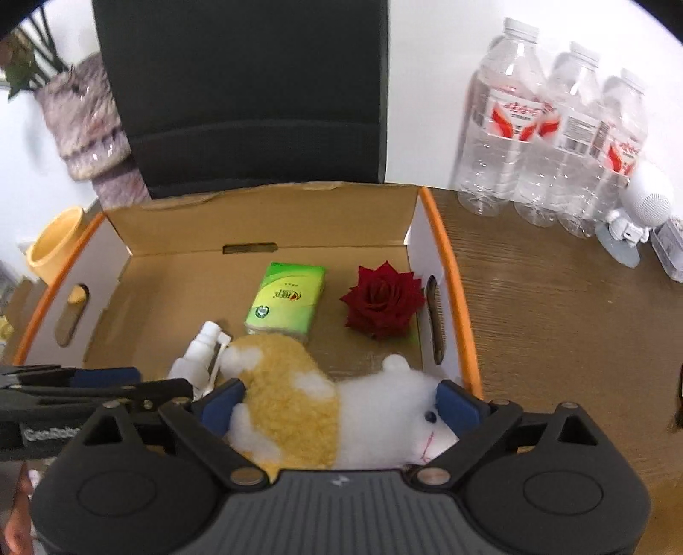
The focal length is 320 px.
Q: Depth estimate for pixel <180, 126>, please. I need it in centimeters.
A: Depth: 22.2 centimeters.
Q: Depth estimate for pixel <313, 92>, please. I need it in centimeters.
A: Depth: 18.8 centimeters.
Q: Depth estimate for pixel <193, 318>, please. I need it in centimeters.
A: Depth: 25.9 centimeters.
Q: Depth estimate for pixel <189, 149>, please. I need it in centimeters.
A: Depth: 24.3 centimeters.
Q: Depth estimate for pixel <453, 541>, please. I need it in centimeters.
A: Depth: 3.8 centimeters.
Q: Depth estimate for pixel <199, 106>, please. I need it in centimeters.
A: Depth: 20.5 centimeters.
